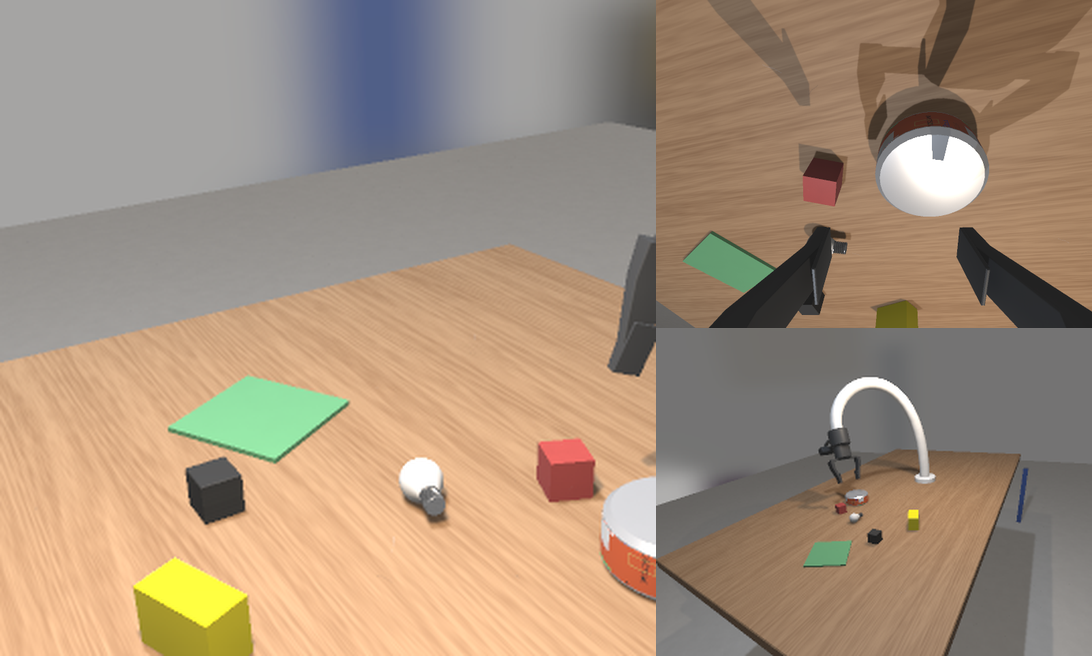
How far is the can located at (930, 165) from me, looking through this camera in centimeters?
16.8 centimetres
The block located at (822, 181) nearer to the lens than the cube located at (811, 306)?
yep
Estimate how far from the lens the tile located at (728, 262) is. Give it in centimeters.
33.1 centimetres
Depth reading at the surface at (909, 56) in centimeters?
16.2 centimetres
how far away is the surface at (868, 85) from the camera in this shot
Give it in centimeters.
17.6 centimetres
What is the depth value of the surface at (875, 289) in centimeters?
33.7 centimetres
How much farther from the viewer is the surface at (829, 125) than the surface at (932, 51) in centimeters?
3.9 centimetres
